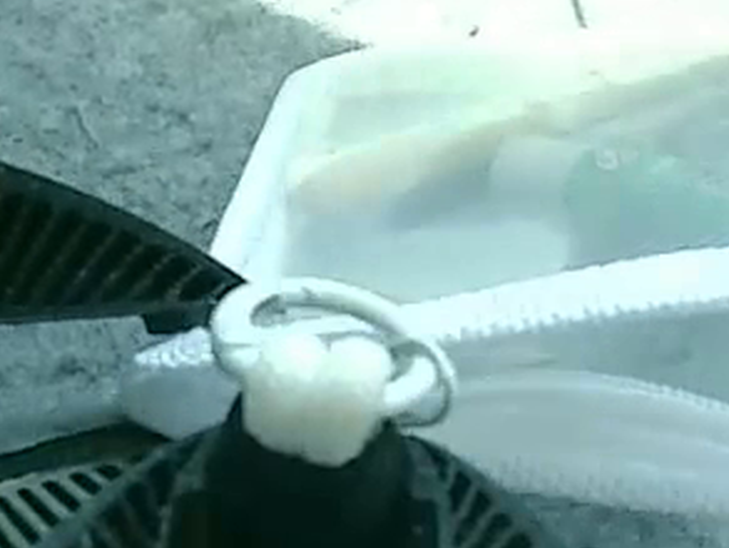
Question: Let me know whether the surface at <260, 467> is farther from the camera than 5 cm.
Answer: Yes

